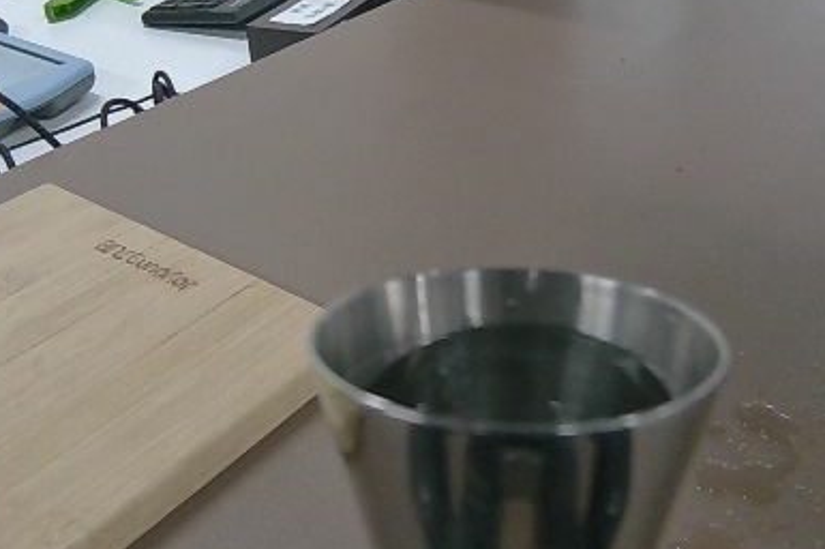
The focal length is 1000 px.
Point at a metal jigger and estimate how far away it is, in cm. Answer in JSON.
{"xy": [515, 528], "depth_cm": 10.3}
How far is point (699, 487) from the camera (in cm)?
35.6
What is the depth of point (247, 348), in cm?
41.7
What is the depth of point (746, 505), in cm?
34.8
